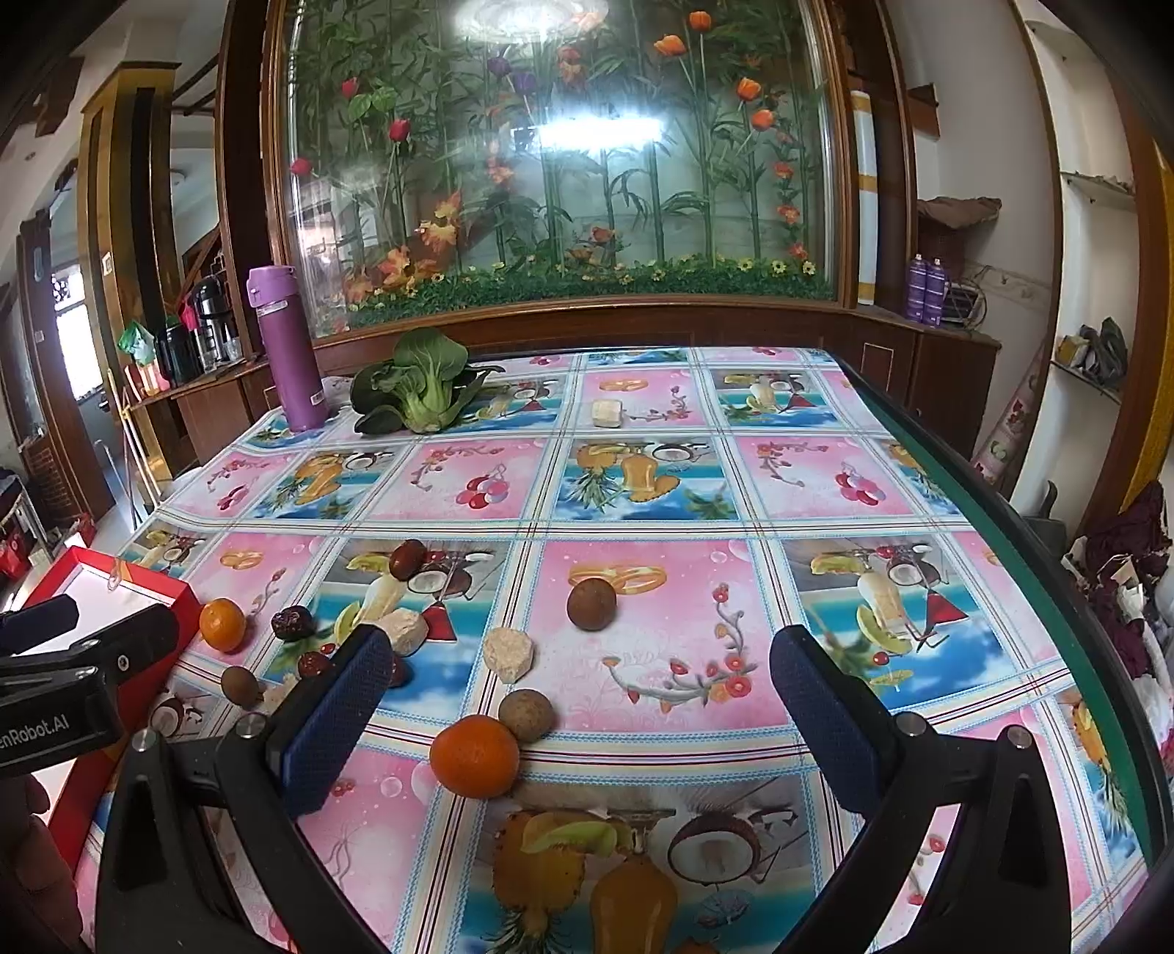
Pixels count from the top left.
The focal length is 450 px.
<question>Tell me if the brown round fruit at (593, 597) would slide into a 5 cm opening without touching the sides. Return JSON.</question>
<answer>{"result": true}</answer>
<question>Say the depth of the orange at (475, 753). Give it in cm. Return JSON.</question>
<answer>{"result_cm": 13.5}</answer>
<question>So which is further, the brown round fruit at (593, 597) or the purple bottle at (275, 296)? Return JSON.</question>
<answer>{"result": "purple bottle"}</answer>
